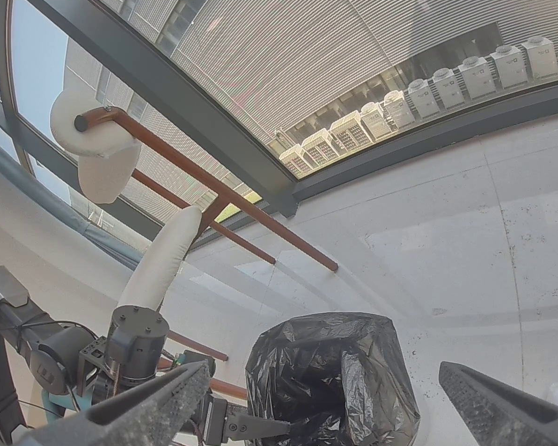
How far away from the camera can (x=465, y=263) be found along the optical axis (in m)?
0.415

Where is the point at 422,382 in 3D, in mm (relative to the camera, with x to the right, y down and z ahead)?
(262, 302, 345)

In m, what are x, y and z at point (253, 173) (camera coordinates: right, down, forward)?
(-0.107, -0.201, 0.989)

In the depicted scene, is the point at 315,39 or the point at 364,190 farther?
the point at 364,190

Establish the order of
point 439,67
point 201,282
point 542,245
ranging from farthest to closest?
point 201,282 > point 439,67 > point 542,245

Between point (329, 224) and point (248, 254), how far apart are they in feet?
1.668

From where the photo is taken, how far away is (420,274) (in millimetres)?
488

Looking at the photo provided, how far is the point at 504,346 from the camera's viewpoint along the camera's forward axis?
0.881 ft

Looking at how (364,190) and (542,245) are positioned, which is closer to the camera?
(542,245)

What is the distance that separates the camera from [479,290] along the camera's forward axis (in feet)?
1.188

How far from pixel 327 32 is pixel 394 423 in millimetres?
880

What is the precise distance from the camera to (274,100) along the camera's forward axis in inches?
33.91

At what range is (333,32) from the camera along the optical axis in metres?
0.604

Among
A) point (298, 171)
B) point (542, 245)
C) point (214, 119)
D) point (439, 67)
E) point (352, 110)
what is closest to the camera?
point (542, 245)

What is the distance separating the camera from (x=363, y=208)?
774 mm

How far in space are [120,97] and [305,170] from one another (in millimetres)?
938

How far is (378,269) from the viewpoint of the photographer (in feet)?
1.929

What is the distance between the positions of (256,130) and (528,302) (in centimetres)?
103.5

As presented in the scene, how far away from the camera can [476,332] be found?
1.060ft

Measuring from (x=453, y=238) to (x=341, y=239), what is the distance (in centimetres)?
36.1

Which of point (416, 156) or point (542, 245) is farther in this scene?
point (416, 156)

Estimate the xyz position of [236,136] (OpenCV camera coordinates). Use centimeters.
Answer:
(-17.8, -34.7, 97.1)

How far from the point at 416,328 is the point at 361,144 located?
0.684 meters
